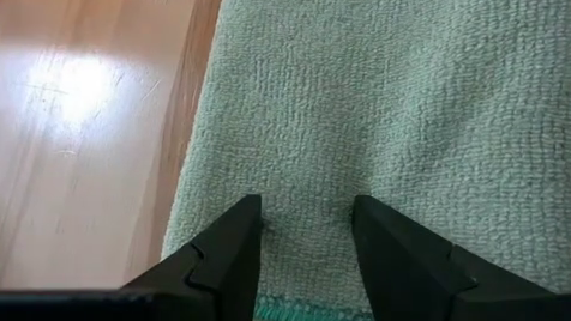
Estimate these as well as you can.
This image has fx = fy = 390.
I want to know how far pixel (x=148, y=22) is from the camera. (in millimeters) 169
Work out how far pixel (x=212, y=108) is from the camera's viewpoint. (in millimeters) 123
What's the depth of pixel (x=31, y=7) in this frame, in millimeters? 206
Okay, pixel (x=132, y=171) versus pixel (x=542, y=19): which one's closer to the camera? pixel (x=542, y=19)
